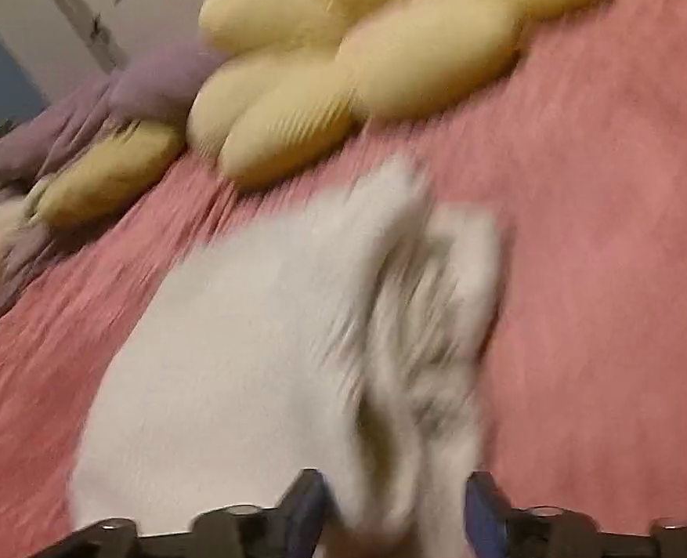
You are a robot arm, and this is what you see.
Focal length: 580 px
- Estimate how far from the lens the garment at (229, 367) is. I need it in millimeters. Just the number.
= 238
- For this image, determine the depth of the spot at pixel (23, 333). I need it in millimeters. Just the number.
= 731
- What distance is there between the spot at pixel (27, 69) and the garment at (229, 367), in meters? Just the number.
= 2.649
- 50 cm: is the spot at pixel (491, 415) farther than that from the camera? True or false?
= False
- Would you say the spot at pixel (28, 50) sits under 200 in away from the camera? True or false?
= True
